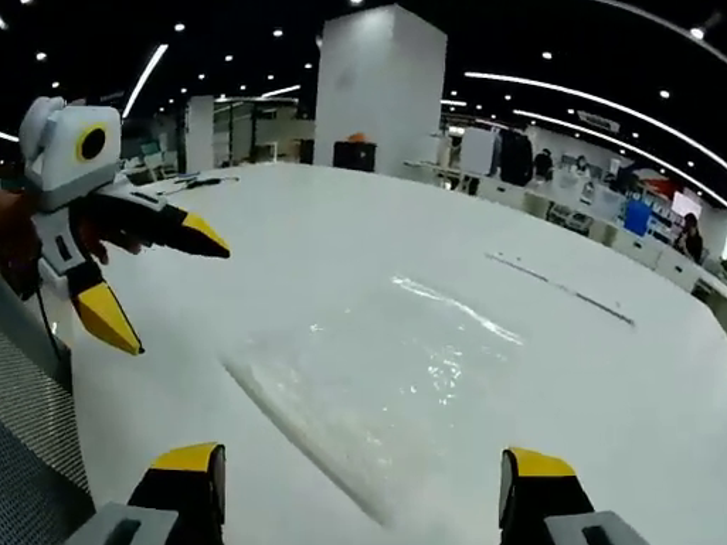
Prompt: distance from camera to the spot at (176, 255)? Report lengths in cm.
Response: 37.3 cm

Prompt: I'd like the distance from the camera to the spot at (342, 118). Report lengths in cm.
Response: 227.5 cm

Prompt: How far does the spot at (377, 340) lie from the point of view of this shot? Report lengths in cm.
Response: 25.2 cm

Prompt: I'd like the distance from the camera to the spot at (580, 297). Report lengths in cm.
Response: 36.9 cm

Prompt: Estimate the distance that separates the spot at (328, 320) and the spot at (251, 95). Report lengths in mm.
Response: 5266 mm

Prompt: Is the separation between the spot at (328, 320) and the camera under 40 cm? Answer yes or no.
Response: Yes

